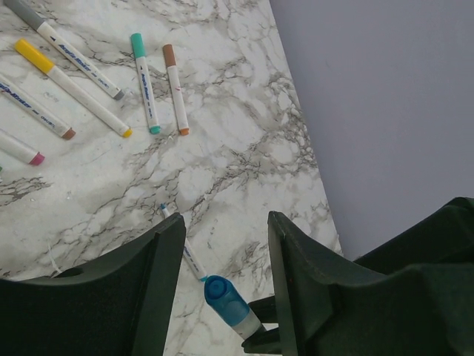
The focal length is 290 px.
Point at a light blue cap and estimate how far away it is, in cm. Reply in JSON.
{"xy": [137, 42], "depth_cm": 34.7}
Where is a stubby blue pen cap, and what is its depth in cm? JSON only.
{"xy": [224, 300], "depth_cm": 12.0}
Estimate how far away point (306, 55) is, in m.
0.677
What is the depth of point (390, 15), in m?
0.566
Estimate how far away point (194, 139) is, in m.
0.401
